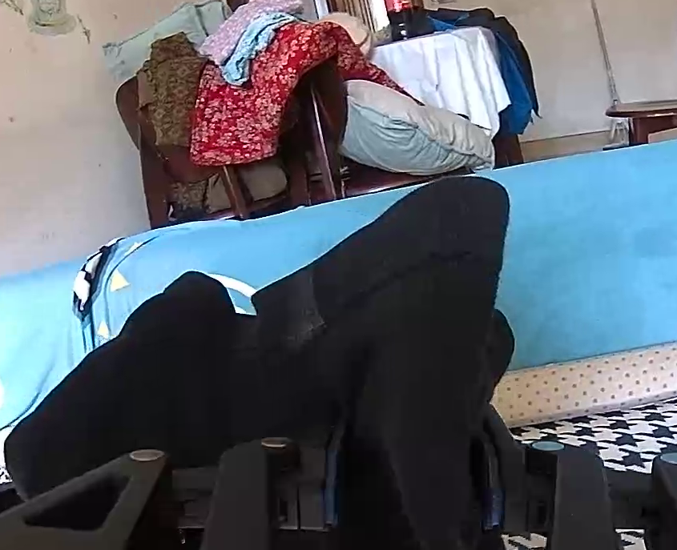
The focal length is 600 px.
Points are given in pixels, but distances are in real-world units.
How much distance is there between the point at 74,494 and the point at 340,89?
1.36 meters

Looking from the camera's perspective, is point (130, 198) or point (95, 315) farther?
point (130, 198)

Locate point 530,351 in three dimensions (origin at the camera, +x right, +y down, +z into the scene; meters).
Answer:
(0.144, 0.058, 0.432)

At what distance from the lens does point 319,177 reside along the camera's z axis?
1.50 metres

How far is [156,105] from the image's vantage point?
1.45 meters

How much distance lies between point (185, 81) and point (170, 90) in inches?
1.77

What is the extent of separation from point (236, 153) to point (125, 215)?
435mm

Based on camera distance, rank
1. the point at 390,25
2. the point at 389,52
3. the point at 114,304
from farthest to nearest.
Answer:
the point at 390,25 → the point at 389,52 → the point at 114,304

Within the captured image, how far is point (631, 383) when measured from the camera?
391mm

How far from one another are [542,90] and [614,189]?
3711 mm

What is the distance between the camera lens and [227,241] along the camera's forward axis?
0.51 metres

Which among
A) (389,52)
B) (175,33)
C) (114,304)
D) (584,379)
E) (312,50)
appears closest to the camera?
(584,379)

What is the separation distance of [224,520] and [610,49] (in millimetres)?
4153

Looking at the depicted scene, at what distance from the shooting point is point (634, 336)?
0.41m

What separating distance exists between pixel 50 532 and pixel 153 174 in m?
1.69

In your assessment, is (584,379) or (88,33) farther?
(88,33)

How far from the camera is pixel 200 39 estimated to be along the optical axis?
4.795 ft

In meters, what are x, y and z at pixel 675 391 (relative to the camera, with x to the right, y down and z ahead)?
(0.242, 0.086, 0.378)

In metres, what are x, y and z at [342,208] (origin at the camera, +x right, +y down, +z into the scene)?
(0.003, -0.054, 0.486)

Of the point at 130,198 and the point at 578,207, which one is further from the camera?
the point at 130,198

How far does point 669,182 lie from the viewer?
0.41 metres

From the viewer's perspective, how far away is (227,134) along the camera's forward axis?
4.909 feet

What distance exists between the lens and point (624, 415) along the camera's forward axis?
0.39 metres
